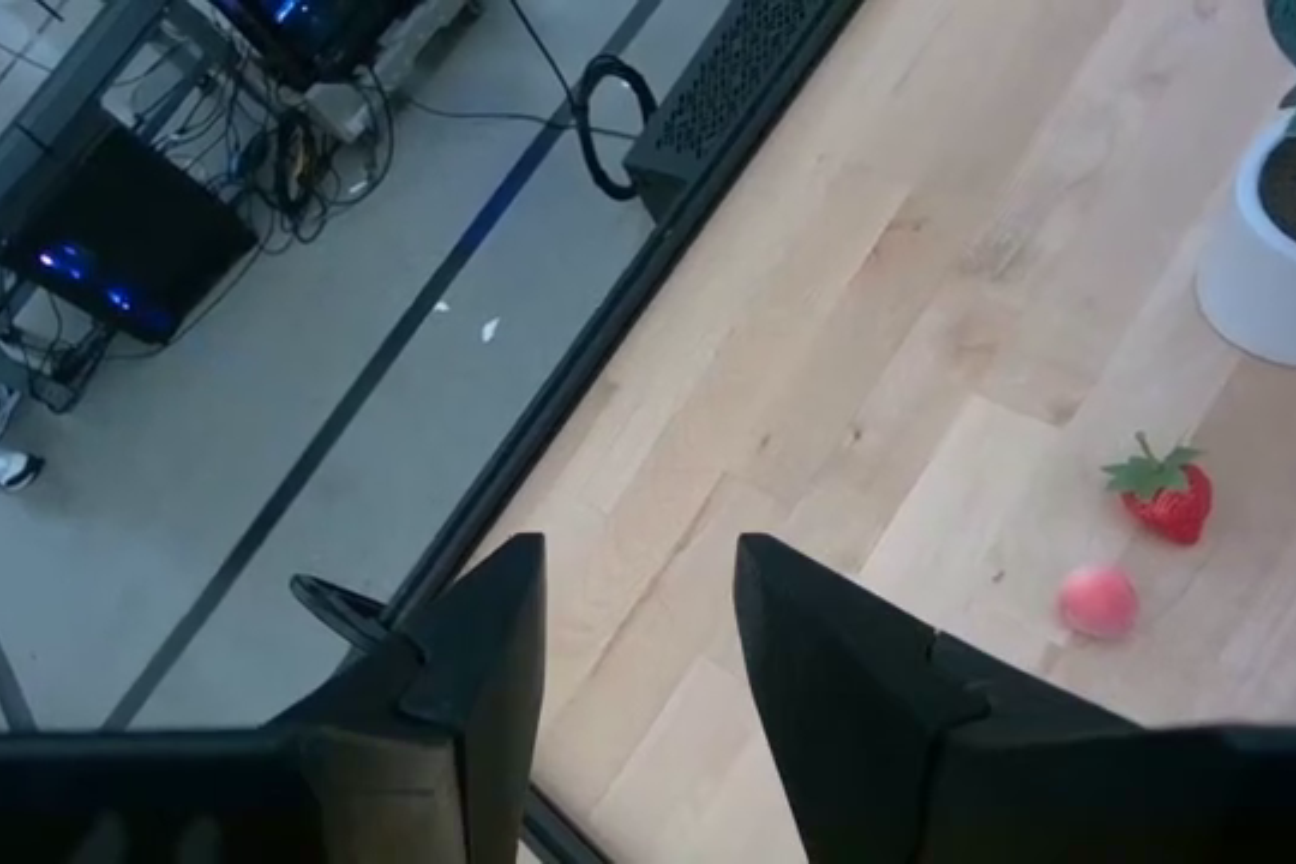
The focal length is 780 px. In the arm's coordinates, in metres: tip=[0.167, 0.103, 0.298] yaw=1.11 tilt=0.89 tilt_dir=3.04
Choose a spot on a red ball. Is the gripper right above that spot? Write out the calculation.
Red ball: at (1100, 601)
Spot straight below the gripper: (859, 753)
Error right in the image ≈ 0.110 m
Error up in the image ≈ 0.055 m
Image right, in the arm's axes = (cos(yaw), sin(yaw)) = (cos(1.11), sin(1.11)) = (0.445, 0.896)
Image up, in the arm's axes = (-sin(yaw), cos(yaw)) = (-0.896, 0.445)
Move = error right × image right + error up × image up = 0.110 × (0.445, 0.896) + 0.055 × (-0.896, 0.445) = (0.000, 0.123) m
New position = tip + move = (0.167, 0.103) + (0.000, 0.123) = (0.167, 0.226) m
Distance to move = √(0.000² + 0.123²) = 0.123 m
Lined up (within 0.02 m)? 0.123 ≥ 0.02, so no
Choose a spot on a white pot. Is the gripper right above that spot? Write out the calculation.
White pot: at (1266, 279)
Spot straight below the gripper: (859, 753)
Error right in the image ≈ 0.199 m
Error up in the image ≈ 0.177 m
Image right, in the arm's axes = (cos(yaw), sin(yaw)) = (cos(1.11), sin(1.11)) = (0.445, 0.896)
Image up, in the arm's axes = (-sin(yaw), cos(yaw)) = (-0.896, 0.445)
Move = error right × image right + error up × image up = 0.199 × (0.445, 0.896) + 0.177 × (-0.896, 0.445) = (-0.070, 0.257) m
New position = tip + move = (0.167, 0.103) + (-0.070, 0.257) = (0.097, 0.360) m
Distance to move = √((-0.070)² + 0.257²) = 0.266 m
Lined up (within 0.02 m)? 0.266 ≥ 0.02, so no
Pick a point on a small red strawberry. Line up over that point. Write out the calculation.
Small red strawberry: at (1162, 488)
Spot straight below the gripper: (859, 753)
Error right in the image ≈ 0.145 m
Error up in the image ≈ 0.100 m
Image right, in the arm's axes = (cos(yaw), sin(yaw)) = (cos(1.11), sin(1.11)) = (0.445, 0.896)
Image up, in the arm's axes = (-sin(yaw), cos(yaw)) = (-0.896, 0.445)
Move = error right × image right + error up × image up = 0.145 × (0.445, 0.896) + 0.100 × (-0.896, 0.445) = (-0.025, 0.174) m
New position = tip + move = (0.167, 0.103) + (-0.025, 0.174) = (0.142, 0.277) m
Distance to move = √((-0.025)² + 0.174²) = 0.176 m
Lined up already (within 0.02 m)? 0.176 ≥ 0.02, so no
